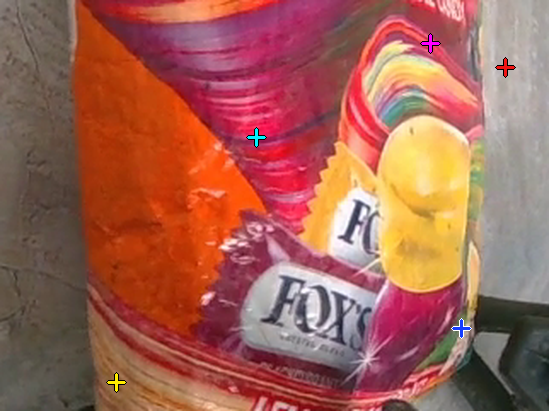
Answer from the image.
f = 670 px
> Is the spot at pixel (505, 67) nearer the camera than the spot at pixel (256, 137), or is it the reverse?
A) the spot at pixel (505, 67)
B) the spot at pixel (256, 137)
B) the spot at pixel (256, 137)
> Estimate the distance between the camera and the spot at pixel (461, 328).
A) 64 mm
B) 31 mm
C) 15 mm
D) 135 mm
D) 135 mm
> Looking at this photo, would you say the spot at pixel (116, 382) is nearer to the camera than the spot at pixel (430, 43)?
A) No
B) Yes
B) Yes
